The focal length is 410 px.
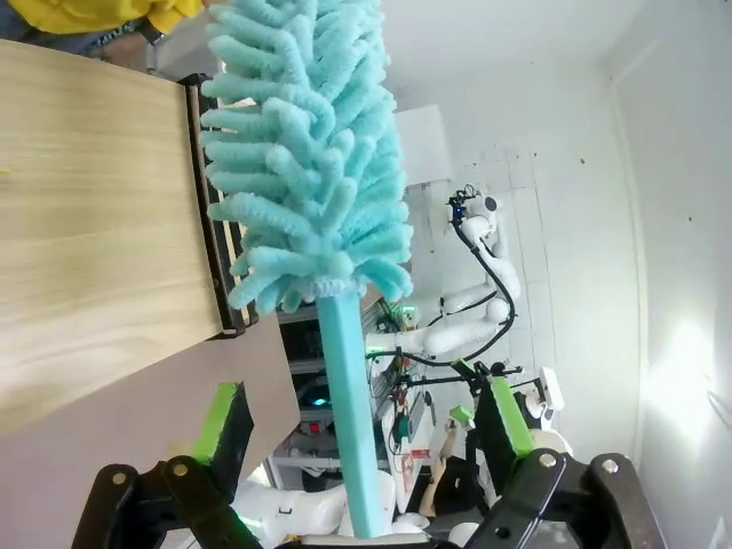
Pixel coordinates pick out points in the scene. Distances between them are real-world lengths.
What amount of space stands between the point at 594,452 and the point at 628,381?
2.661 ft

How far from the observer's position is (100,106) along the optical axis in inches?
7.91

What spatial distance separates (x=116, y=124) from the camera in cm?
21.5

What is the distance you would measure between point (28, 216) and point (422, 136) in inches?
82.44

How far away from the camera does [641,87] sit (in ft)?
7.089

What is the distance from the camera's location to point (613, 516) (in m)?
0.076

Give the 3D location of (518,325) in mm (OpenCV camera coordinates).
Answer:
(1289, 379, 3350)

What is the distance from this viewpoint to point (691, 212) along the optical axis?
1928 millimetres

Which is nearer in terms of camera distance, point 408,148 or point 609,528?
point 609,528

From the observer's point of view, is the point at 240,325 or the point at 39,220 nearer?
the point at 39,220

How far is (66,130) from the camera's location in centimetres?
17.8

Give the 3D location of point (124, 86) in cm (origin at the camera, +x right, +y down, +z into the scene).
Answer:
(-16.0, -12.8, 22.0)

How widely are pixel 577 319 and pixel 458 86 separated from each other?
7.105 feet

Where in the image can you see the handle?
(349, 423)

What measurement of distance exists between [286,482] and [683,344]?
9.074 feet

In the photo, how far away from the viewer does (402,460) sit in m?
2.042

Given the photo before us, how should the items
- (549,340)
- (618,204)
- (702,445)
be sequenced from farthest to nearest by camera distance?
(549,340)
(618,204)
(702,445)

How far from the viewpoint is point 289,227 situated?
11.8 centimetres
